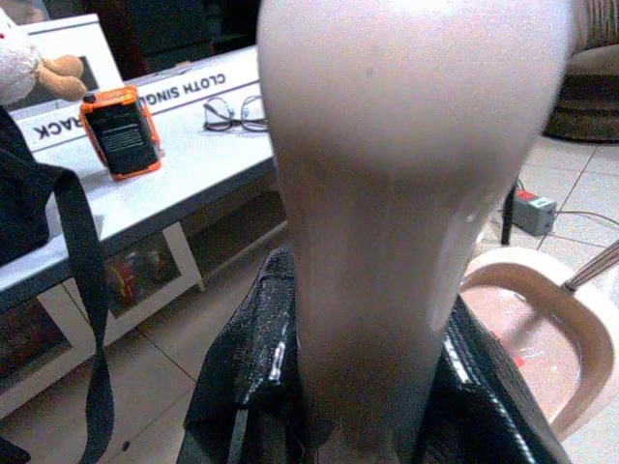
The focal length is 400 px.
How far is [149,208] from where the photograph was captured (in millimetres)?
384

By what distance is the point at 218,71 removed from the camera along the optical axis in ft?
2.600

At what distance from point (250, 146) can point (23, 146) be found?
0.758 ft

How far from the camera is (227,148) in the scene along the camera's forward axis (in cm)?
50.2

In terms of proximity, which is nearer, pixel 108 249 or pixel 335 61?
pixel 335 61

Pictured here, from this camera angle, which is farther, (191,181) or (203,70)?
(203,70)

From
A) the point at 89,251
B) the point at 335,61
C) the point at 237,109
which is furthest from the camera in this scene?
the point at 237,109

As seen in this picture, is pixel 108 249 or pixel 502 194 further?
pixel 108 249

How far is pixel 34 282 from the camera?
1.039 ft

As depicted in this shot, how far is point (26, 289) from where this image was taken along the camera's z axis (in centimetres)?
31.5

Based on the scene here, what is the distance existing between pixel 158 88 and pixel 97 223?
458 millimetres

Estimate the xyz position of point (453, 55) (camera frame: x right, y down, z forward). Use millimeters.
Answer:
(15, -19, 43)

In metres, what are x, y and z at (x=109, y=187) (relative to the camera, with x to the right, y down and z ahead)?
(-0.231, -0.053, 0.451)

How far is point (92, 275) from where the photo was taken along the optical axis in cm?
32.5

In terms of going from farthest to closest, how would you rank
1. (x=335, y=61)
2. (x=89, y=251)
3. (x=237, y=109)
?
(x=237, y=109), (x=89, y=251), (x=335, y=61)

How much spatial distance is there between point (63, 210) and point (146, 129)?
6.52 inches

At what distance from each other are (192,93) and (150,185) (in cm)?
41.1

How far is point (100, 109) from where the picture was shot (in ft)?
1.382

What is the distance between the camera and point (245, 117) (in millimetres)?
607

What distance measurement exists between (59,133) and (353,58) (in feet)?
2.490

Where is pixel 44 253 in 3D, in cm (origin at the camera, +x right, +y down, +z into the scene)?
(-22.8, 1.7, 33.4)

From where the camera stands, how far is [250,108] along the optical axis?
65.1 cm
